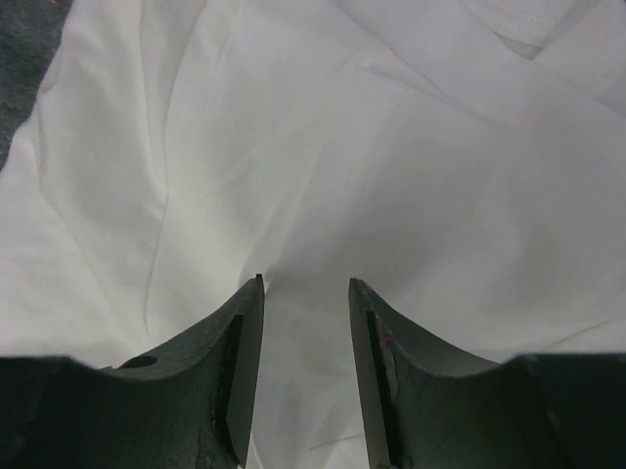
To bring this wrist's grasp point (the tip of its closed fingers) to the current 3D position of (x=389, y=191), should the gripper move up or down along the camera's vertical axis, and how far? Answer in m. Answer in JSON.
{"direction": "up", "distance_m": 0.038}

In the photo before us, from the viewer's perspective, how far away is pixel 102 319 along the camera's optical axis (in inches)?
7.20

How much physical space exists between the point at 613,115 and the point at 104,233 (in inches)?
8.18

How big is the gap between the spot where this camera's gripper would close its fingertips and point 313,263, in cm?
1.7

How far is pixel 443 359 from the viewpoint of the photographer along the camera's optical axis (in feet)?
0.242

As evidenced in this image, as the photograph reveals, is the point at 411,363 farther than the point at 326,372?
No

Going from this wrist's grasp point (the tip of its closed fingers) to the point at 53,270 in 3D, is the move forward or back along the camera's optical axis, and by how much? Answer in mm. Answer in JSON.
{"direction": "forward", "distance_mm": 32}

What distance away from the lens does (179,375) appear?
0.197ft

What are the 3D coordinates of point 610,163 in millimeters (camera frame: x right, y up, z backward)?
(115, 28, -145)

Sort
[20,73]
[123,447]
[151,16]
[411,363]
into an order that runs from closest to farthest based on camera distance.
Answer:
[123,447] → [411,363] → [151,16] → [20,73]

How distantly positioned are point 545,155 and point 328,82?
0.292ft

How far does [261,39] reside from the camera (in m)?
0.150

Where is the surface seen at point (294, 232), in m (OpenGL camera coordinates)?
(-0.007, 0.001, -0.161)

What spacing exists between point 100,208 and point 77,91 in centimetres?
4.8

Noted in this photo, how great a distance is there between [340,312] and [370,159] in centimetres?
6.6

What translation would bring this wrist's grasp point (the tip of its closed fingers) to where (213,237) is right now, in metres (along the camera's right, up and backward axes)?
(-0.040, 0.020, -0.015)

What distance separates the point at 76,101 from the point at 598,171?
0.676 feet

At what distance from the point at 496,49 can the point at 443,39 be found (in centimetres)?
2.1

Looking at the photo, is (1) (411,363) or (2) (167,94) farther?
(2) (167,94)

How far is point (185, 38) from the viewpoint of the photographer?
148 millimetres

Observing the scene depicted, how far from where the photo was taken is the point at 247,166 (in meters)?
0.157

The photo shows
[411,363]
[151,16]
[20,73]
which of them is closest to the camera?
[411,363]

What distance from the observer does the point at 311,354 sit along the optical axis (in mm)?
169

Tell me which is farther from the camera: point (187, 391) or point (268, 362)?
point (268, 362)

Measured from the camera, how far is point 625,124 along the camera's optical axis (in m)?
0.144

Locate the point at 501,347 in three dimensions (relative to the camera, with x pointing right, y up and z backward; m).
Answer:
(0.078, -0.046, -0.156)

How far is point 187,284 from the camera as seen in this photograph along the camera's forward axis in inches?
6.63
